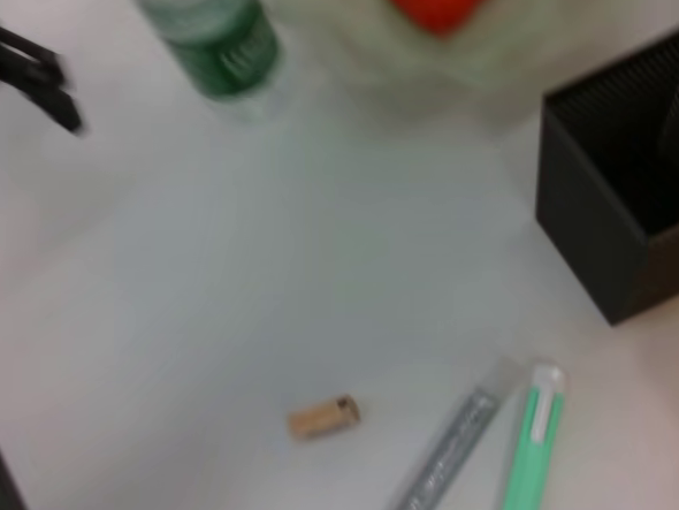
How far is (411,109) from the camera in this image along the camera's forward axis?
40.7 cm

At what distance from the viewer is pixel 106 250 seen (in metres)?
0.416

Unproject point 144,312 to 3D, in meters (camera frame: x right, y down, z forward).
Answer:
(-0.110, 0.032, 0.393)

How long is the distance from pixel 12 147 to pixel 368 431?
0.307 meters

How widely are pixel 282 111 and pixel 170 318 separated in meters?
0.142

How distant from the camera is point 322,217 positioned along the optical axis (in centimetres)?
39.2

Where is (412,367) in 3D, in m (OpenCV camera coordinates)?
(0.037, 0.056, 0.347)

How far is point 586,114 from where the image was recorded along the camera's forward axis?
0.955 ft

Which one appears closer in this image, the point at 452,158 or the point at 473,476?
the point at 473,476

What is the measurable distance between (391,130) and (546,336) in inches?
5.79

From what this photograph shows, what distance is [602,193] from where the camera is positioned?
0.260m

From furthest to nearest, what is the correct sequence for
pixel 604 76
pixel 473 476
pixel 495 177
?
pixel 495 177
pixel 473 476
pixel 604 76

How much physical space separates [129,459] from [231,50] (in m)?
0.222

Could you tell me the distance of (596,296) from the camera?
1.085 feet

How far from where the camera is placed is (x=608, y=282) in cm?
30.6

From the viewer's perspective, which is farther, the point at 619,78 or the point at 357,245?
the point at 357,245

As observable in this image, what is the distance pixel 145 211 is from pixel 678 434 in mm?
307

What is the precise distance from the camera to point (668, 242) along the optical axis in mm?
251

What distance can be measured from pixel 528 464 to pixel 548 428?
1.9 cm

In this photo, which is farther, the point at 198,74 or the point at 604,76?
the point at 198,74

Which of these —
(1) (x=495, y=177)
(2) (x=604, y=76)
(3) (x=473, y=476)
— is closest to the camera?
(2) (x=604, y=76)

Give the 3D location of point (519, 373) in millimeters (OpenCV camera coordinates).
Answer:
(86, 57, 335)

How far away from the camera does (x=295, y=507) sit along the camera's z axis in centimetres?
33.3
